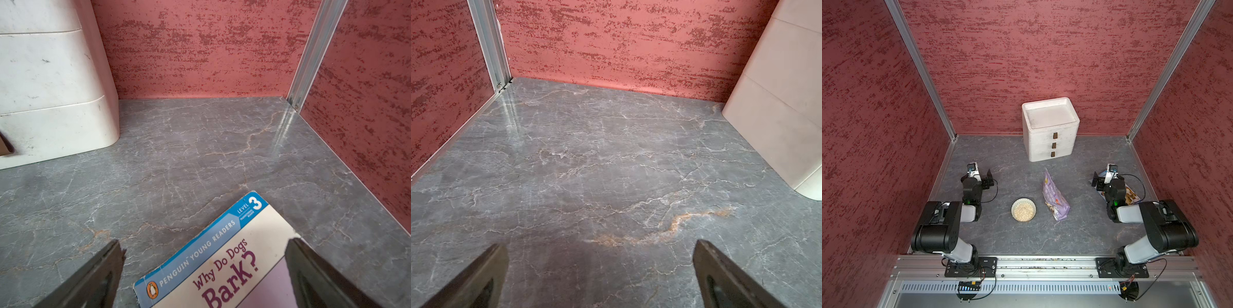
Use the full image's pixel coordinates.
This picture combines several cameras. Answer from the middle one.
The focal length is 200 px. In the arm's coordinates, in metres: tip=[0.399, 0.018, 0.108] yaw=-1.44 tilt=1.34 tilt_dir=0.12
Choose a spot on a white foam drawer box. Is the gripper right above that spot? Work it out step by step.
White foam drawer box: pixel (806, 88)
Spot straight below the gripper: (591, 307)
Error right in the picture: about 0.249 m
Error up in the picture: about 0.179 m
Picture right, in the arm's axes = (cos(yaw), sin(yaw)) = (cos(-1.44), sin(-1.44)) = (0.130, -0.991)
Picture up, in the arm's axes = (-sin(yaw), cos(yaw)) = (0.991, 0.130)
Move = error right * picture right + error up * picture up = 0.249 * (0.130, -0.991) + 0.179 * (0.991, 0.130) = (0.210, -0.223) m
Goal = tip + move = (0.399, 0.018) + (0.210, -0.223) = (0.609, -0.205) m
Distance to move = sqrt(0.210^2 + (-0.223)^2) = 0.306 m
Lined up (within 0.02 m)? 0.306 >= 0.02, so no
